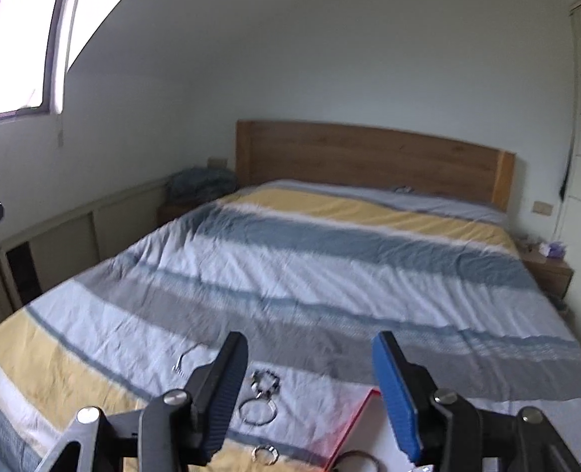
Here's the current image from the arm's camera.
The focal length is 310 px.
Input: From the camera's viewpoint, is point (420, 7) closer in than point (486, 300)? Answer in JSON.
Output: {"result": false}
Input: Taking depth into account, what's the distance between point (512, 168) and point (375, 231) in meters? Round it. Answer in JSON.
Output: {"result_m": 1.1}
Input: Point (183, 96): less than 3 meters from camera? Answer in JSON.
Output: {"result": true}
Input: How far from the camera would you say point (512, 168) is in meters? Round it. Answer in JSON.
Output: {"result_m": 1.5}
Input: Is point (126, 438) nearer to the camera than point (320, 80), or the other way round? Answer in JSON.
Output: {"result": "point (126, 438)"}
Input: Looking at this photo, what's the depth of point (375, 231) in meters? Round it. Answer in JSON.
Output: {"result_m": 1.4}
